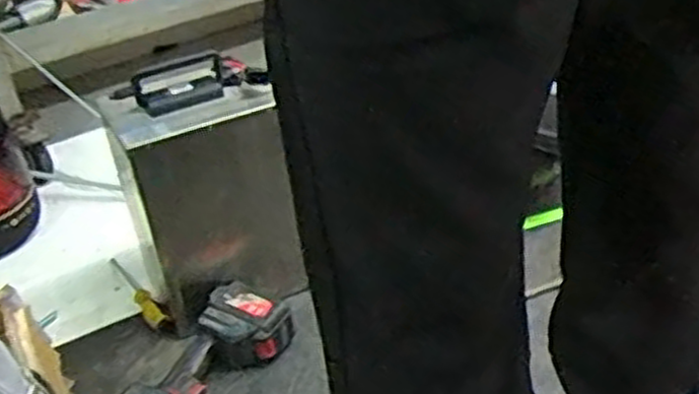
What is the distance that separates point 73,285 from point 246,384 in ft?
1.180

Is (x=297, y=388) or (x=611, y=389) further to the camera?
(x=297, y=388)

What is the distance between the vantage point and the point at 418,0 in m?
0.420

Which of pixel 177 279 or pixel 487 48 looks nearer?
pixel 487 48

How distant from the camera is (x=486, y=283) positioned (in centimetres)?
53.6

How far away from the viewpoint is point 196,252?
1.091 metres

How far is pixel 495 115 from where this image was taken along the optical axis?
46.8cm

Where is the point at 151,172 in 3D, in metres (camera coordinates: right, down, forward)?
(-0.242, -0.030, 0.983)

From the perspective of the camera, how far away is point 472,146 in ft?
1.545

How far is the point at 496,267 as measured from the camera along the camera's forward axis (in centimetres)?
53.6

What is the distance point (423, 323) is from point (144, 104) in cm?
64.7

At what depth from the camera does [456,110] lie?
0.451 metres

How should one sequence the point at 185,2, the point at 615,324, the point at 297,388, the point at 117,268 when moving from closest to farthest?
the point at 615,324
the point at 297,388
the point at 117,268
the point at 185,2

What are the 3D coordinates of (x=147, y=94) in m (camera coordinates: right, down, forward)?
(-0.264, -0.133, 1.057)

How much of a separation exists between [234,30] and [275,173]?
97.2 centimetres

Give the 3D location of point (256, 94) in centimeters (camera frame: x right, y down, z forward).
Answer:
(-12.4, -13.5, 106.5)

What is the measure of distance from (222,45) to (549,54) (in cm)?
159.4

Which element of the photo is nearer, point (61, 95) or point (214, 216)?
point (214, 216)

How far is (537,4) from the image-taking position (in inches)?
17.08

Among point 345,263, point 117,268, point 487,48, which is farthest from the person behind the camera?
point 117,268

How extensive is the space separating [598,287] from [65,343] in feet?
2.610

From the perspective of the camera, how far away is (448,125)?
454mm

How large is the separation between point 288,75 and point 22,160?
106.2 centimetres
